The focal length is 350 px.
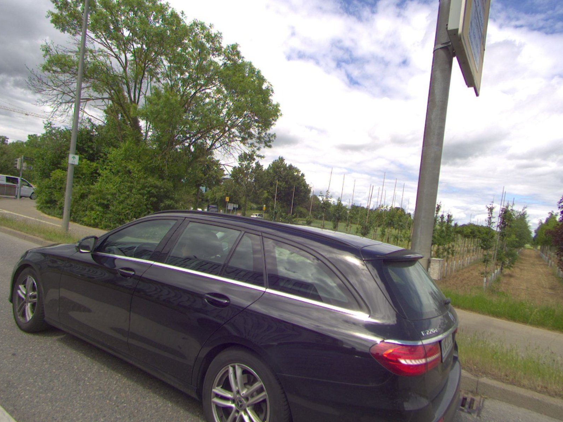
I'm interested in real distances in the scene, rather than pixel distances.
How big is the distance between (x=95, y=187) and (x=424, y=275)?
64.1 ft

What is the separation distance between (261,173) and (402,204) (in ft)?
113

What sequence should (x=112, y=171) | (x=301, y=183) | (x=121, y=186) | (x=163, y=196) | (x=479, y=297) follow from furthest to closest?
(x=301, y=183) → (x=112, y=171) → (x=121, y=186) → (x=163, y=196) → (x=479, y=297)

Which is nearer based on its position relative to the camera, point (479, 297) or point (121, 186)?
point (479, 297)

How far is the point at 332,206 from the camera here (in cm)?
1846

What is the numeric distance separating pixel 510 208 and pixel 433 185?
65.2 ft

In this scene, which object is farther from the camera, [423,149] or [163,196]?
[163,196]

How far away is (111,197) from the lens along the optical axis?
1868cm

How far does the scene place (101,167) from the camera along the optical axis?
20.1 metres

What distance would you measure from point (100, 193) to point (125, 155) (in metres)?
2.45

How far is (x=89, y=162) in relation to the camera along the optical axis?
66.3ft

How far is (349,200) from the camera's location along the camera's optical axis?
2519 cm

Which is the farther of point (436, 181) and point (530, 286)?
point (530, 286)

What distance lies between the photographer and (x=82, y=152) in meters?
22.4

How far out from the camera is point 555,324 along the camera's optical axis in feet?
29.4

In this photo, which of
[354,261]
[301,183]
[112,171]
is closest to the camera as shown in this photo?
[354,261]

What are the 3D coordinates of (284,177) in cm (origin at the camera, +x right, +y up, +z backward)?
(65, 554, -5950)

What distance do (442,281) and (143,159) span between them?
62.5 feet

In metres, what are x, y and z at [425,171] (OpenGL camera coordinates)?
(2.20, 0.58, -5.21)

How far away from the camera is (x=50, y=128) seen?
23717mm

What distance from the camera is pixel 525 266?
3352 cm

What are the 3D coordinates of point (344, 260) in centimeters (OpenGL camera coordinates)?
(40, -30, -218)

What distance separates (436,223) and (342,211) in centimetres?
1322
